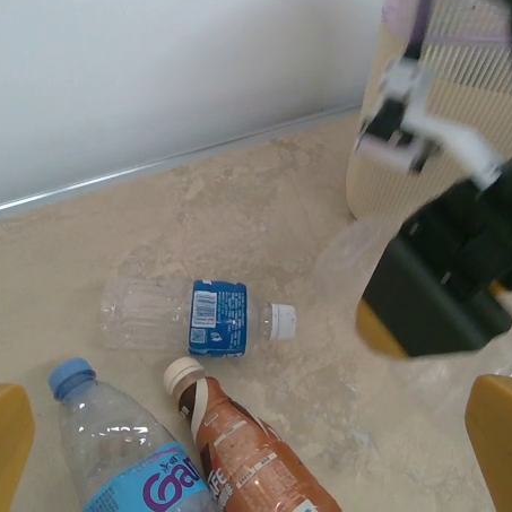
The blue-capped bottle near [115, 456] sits 23 cm from the gripper's fingertips.
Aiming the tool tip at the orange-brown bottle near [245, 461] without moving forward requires 0 cm to the right and 17 cm down.
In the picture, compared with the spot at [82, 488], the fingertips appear higher.
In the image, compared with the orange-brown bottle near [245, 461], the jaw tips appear higher.
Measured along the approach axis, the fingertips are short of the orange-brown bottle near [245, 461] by 12 cm.
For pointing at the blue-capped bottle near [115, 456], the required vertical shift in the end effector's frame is down.
